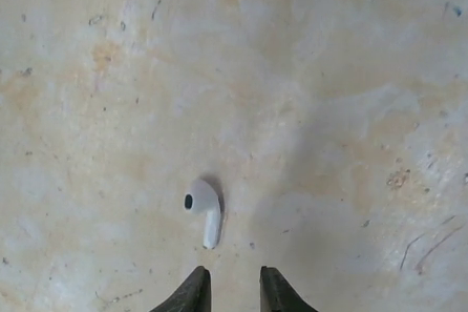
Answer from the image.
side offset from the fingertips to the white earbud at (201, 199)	1.6 cm to the left
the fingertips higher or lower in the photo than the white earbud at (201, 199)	lower
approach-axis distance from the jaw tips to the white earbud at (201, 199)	4.4 cm
